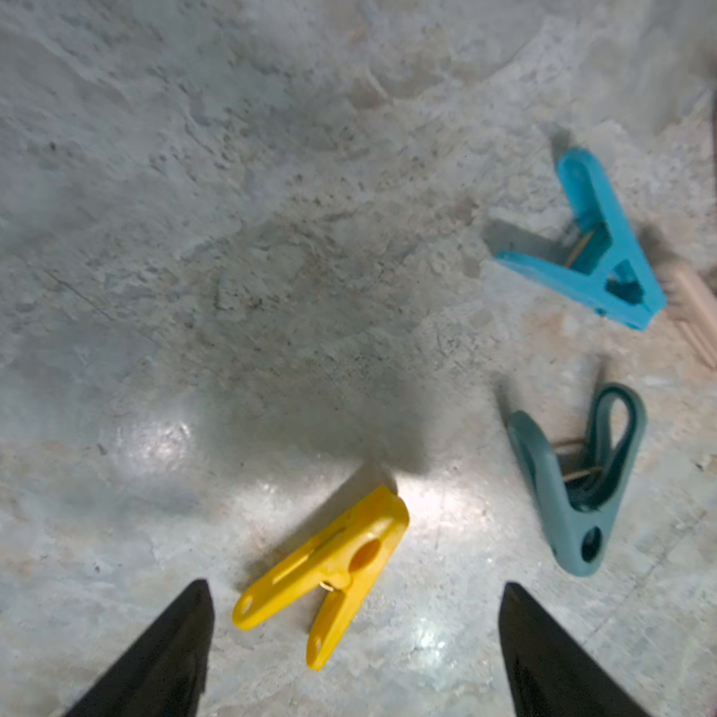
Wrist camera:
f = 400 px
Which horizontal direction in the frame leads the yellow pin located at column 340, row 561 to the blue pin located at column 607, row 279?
right
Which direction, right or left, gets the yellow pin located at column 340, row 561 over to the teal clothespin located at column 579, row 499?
right
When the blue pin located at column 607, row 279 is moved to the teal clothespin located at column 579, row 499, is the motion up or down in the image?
down
